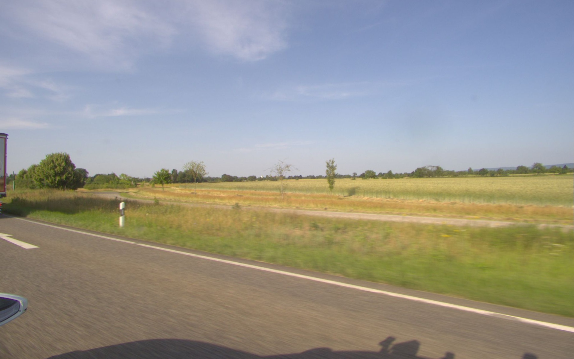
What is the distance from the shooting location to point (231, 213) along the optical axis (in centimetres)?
1354

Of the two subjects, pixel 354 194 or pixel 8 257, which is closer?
pixel 8 257

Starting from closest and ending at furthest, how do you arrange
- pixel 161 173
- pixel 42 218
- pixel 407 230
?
1. pixel 407 230
2. pixel 42 218
3. pixel 161 173

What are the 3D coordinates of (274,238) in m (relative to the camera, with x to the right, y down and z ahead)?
(-0.40, 1.60, 9.19)

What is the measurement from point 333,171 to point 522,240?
29.5 metres

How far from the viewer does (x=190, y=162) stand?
37.2 meters

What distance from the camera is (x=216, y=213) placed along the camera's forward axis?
1400cm

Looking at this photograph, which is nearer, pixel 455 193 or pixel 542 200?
pixel 542 200

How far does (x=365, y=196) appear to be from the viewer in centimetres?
3756

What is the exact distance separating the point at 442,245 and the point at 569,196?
22223mm

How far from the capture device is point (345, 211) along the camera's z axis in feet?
66.1

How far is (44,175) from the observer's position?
50.6 metres

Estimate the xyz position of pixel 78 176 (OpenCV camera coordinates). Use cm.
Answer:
(-3806, -144, 5342)

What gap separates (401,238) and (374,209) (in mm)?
12804

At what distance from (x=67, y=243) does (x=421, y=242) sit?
31.9 feet

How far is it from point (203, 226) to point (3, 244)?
17.7 feet

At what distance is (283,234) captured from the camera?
9.22m

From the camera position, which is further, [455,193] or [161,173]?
[161,173]

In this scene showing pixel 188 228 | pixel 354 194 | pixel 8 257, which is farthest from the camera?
pixel 354 194

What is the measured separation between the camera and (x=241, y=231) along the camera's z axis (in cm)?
1005

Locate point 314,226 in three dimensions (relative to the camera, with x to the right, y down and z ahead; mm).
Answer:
(1048, 1554, 11465)

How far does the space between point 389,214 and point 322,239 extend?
9.41 m

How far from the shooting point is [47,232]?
995 centimetres
